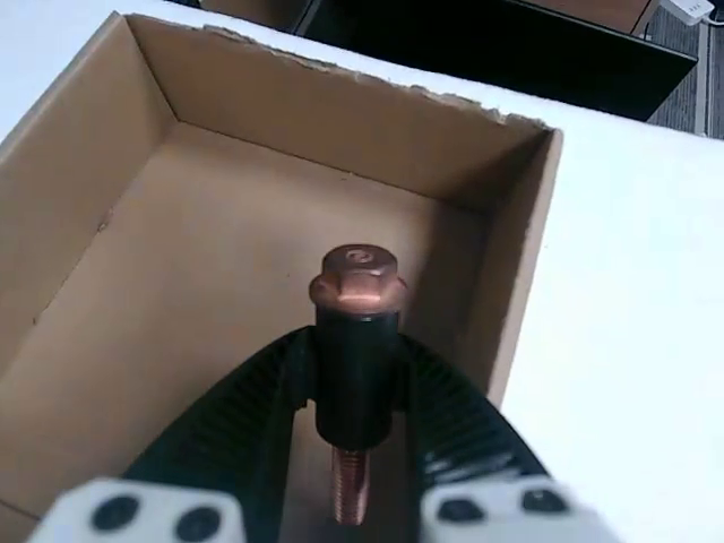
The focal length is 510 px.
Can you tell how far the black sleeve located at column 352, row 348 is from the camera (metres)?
0.117
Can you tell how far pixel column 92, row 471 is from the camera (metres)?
0.162
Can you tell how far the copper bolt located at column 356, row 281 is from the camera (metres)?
0.114
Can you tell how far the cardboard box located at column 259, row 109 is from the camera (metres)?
0.202
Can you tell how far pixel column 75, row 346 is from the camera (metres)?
0.181
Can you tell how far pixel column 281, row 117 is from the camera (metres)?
0.201
